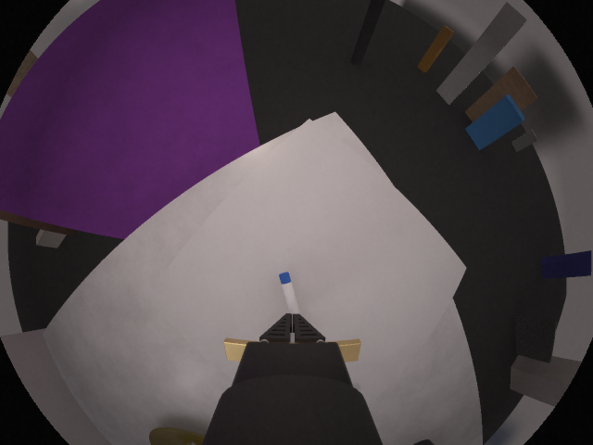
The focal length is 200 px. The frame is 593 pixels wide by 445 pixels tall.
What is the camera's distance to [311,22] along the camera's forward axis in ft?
4.36

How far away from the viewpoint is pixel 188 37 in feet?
0.75

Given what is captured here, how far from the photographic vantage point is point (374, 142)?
105.3 cm

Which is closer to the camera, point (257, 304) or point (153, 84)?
point (257, 304)

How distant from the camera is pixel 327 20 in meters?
1.36

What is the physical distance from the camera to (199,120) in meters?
0.47

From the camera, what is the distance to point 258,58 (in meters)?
1.15

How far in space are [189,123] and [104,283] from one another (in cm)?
47.1

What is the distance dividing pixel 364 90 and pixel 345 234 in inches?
55.74

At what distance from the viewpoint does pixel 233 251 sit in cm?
17.9

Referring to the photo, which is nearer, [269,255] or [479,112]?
[269,255]

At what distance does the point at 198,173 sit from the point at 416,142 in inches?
51.16

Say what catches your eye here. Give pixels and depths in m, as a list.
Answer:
- pen (289,293): 0.167 m

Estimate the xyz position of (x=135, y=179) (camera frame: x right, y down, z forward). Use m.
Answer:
(-0.521, -0.140, 0.482)

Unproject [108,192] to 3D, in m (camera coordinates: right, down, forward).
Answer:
(-0.600, -0.096, 0.425)

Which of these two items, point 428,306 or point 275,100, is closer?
point 428,306

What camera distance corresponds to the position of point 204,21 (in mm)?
213

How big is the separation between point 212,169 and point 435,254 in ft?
2.59
